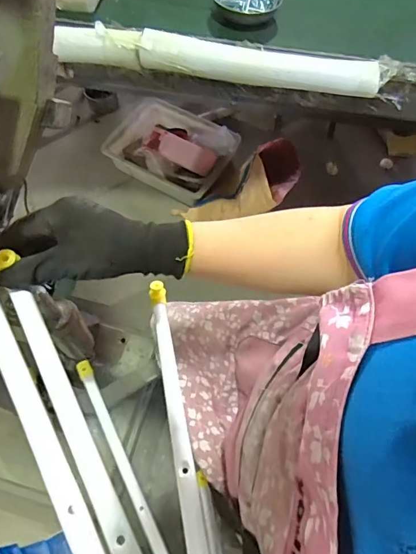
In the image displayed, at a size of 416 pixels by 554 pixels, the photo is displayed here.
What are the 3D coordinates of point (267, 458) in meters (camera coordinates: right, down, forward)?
(0.049, 0.141, 0.375)

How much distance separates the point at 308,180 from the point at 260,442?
1.520m

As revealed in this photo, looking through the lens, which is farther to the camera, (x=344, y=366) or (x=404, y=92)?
(x=404, y=92)

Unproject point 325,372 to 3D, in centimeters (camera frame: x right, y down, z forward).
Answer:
(6.4, 5.0, 24.6)

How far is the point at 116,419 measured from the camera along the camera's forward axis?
1.272 m

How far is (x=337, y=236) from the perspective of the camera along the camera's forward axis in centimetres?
36.9

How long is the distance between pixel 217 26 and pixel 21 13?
0.733m

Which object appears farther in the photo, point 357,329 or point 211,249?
point 211,249

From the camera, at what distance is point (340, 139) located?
1.719 metres

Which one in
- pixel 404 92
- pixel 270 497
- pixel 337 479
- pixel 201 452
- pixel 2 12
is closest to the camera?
pixel 337 479

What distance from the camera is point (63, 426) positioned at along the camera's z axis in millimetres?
349

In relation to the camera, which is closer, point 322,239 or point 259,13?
point 322,239

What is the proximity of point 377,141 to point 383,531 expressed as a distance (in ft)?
5.984

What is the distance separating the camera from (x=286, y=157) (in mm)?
1517

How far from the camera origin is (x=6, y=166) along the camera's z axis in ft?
0.969

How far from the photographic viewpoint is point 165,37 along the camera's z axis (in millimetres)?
806

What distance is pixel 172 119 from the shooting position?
1.825 meters

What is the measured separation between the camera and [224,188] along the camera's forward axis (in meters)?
1.733

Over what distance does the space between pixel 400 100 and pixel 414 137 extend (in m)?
1.083

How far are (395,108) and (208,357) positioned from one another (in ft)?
2.056

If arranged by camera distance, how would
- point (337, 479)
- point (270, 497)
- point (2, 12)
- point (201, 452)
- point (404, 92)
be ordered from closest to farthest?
point (337, 479), point (2, 12), point (270, 497), point (201, 452), point (404, 92)

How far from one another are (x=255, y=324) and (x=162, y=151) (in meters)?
1.150

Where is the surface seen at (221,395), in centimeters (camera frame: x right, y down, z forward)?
(2.1, 16.8, 68.0)
